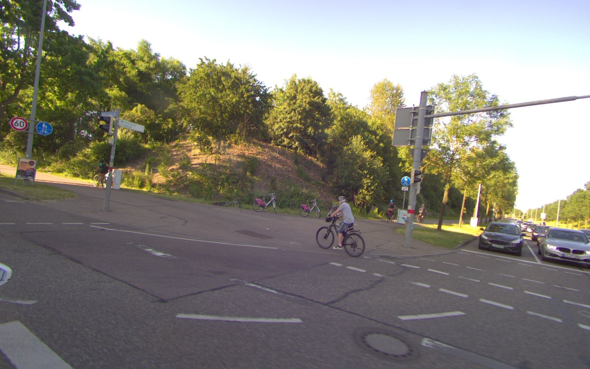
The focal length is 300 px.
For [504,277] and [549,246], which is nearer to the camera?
[504,277]

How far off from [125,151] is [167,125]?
17.9ft

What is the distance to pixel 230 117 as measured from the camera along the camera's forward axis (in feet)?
81.2

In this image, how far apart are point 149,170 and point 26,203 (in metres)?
14.2

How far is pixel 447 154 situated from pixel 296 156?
49.8ft

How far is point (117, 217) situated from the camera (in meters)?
10.1

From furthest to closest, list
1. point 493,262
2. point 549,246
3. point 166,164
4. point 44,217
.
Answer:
point 166,164 > point 549,246 > point 493,262 > point 44,217

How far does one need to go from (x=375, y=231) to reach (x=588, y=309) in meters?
10.6

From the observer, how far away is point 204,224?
35.4 ft

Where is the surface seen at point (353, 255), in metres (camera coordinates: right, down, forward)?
(1.71, 1.81, 9.05)

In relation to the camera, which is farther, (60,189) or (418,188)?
(60,189)

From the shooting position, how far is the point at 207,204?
56.3 ft

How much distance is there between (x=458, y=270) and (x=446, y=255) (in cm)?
324

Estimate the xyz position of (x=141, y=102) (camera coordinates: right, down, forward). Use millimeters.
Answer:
(-17566, -9805, 34434)

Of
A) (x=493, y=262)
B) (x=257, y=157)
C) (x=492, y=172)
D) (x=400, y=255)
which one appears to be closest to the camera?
(x=400, y=255)

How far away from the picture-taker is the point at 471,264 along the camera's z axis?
1015 cm

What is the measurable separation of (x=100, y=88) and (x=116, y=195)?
7.04m

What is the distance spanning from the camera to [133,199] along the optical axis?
48.3 feet

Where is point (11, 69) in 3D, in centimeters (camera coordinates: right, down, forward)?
(-1651, -689, 1756)

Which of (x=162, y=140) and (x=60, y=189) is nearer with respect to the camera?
(x=60, y=189)

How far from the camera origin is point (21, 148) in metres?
30.6

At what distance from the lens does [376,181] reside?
28.4 m

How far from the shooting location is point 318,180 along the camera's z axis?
103ft
